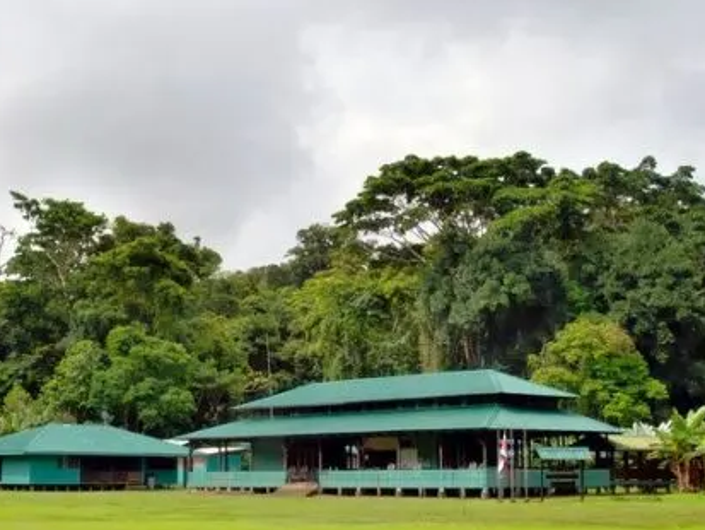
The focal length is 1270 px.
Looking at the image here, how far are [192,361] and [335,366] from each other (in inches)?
371

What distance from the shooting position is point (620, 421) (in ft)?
200

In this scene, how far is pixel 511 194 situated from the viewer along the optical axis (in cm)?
6684

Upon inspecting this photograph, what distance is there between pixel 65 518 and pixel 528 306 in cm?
3948

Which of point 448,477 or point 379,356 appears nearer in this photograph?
point 448,477

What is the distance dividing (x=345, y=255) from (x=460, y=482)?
29067 mm

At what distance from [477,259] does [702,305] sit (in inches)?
455

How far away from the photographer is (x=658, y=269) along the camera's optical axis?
2590 inches

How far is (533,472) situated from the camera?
49.8 m

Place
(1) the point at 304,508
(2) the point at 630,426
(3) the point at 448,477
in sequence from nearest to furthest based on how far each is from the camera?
(1) the point at 304,508
(3) the point at 448,477
(2) the point at 630,426

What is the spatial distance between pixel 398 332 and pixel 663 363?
592 inches

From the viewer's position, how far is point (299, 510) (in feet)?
122

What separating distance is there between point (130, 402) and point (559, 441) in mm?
29762

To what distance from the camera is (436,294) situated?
67.8 metres

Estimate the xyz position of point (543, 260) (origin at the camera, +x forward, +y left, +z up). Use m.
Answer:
(65.41, -9.79, 0.22)

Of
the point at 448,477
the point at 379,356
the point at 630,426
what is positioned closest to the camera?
the point at 448,477

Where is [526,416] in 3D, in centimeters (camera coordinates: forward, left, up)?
(5061, -690, -600)

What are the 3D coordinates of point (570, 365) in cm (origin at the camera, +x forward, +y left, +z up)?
(6244, -1067, -489)

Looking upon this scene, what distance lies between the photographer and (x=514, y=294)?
64383mm

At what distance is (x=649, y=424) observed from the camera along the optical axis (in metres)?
61.9

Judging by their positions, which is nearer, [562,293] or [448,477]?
[448,477]

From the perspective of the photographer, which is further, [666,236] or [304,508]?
[666,236]

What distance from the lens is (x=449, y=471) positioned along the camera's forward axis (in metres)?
49.4
